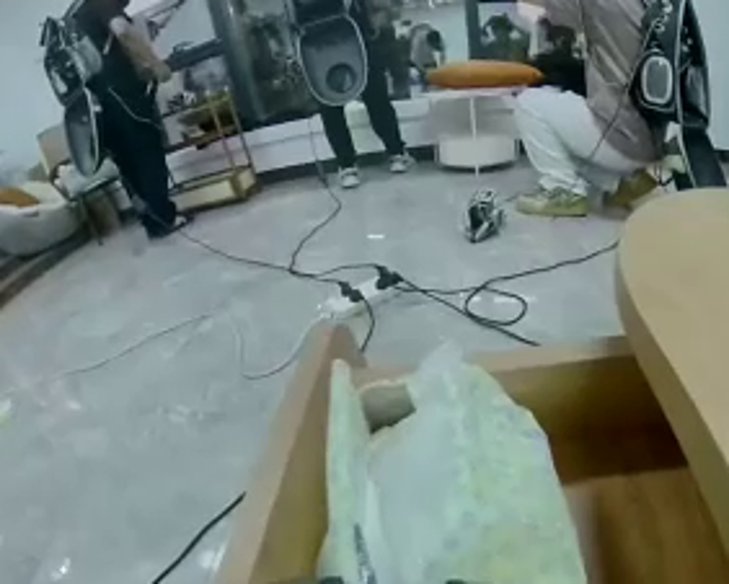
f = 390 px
<question>Of the spot at <262, 107> and the spot at <161, 208>, which one is farther from the camera?</question>
<answer>The spot at <262, 107></answer>
<question>How far would I have to move to get from the spot at <482, 133> to the spot at <575, 76> in a straight line?</question>
<answer>About 2.4 feet</answer>
<question>What depth does the camera see the spot at <650, 86> at?</question>
<answer>About 3.4 feet</answer>
<question>Camera-wise, the spot at <86, 107> or the spot at <603, 220>, which is closer?</question>
<answer>The spot at <603, 220></answer>
<question>How far is the spot at <482, 133> from me, looking through this camera?</question>
<answer>About 6.8 feet</answer>
